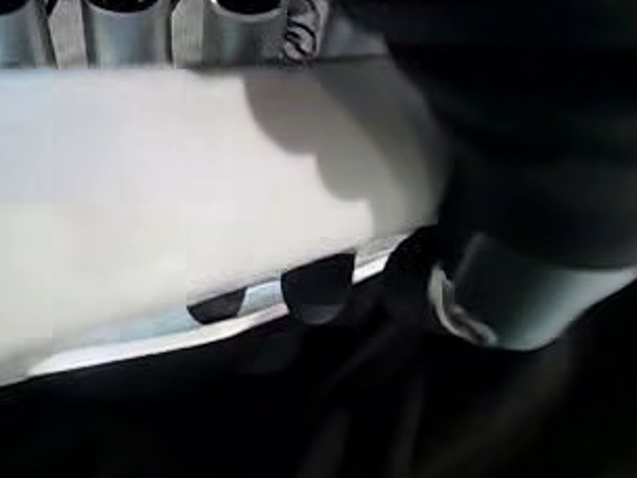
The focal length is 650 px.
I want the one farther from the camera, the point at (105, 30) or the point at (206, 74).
the point at (105, 30)
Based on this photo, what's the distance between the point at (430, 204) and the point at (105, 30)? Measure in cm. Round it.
7 cm
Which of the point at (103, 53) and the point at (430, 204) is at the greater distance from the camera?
the point at (103, 53)
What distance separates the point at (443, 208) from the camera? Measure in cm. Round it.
10 cm
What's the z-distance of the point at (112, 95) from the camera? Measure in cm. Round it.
7 cm
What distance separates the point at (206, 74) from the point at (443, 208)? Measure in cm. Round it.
4 cm
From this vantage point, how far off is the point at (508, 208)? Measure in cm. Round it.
9 cm
